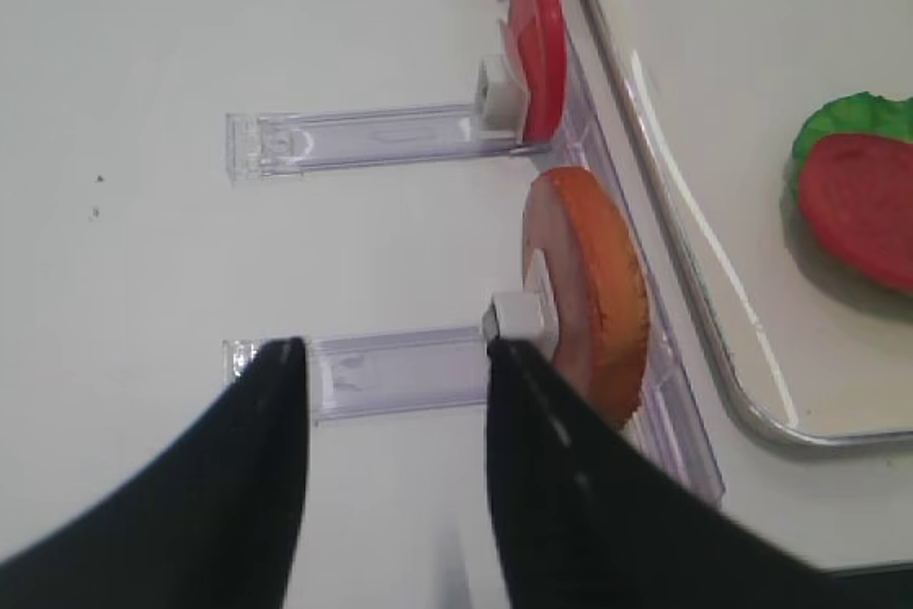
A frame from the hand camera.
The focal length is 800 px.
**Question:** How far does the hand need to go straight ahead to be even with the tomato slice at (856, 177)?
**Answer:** roughly 23.1 centimeters

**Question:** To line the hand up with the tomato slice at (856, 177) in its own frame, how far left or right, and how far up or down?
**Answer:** right by 20.8 centimeters, then down by 5.6 centimeters

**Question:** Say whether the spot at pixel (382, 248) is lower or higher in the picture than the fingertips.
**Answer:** higher

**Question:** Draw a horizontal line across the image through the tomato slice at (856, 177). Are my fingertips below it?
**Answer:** yes

